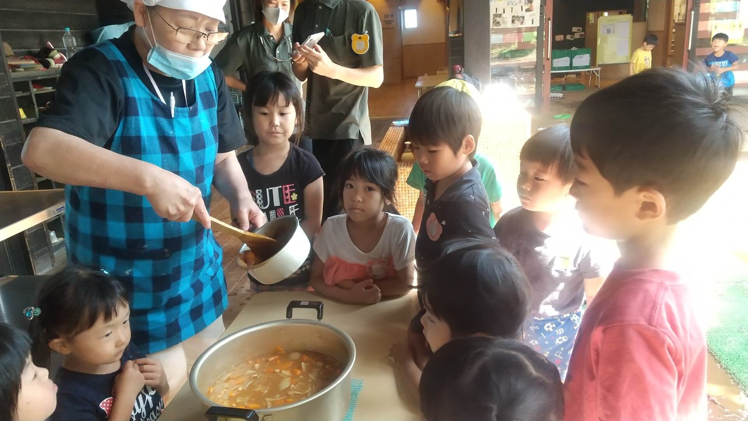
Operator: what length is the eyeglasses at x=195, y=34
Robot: I'd say 0.16 meters.
